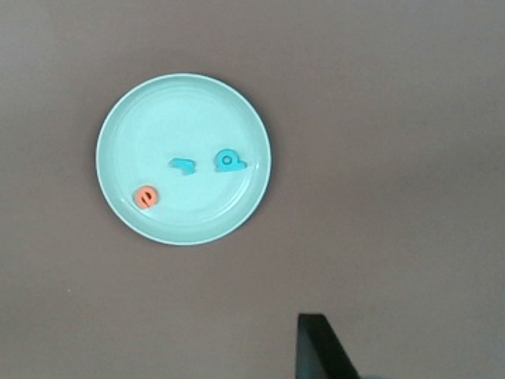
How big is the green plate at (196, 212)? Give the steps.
Physical size ≈ 19.9 cm
Opposite edges: (96, 159), (270, 159)
Size in the image = 270 - 96 = 174 px
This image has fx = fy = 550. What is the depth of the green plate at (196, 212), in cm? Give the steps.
Distance = focal length * physical size / size in the image = 550 * 19.9 / 174 = 62.9 cm
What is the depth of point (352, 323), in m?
0.666
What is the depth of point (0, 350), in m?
0.687
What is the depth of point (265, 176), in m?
0.623
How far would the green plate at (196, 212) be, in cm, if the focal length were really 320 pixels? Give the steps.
Distance = focal length * physical size / size in the image = 320 * 19.9 / 174 = 36.6 cm
